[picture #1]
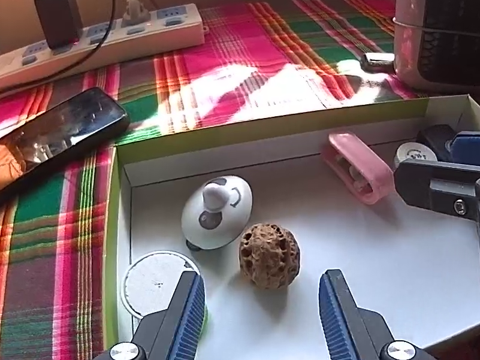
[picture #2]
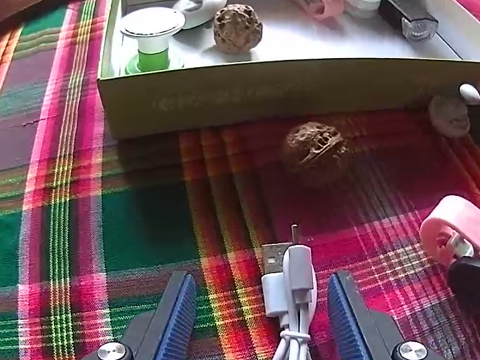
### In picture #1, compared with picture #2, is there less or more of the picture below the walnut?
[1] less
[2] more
1

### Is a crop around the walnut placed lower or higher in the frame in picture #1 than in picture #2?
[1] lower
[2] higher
1

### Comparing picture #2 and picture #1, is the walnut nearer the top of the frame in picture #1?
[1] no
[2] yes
1

